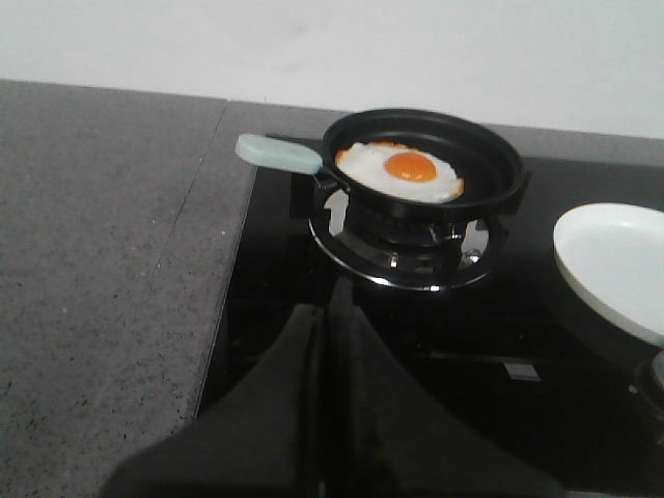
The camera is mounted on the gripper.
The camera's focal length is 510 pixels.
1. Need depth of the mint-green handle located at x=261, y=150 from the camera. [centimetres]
33.4cm
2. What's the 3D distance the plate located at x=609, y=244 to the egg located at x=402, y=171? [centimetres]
21.3cm
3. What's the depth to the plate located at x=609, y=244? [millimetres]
469mm
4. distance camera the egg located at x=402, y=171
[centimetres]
41.4cm
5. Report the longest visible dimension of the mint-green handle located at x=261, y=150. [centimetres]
6.4cm
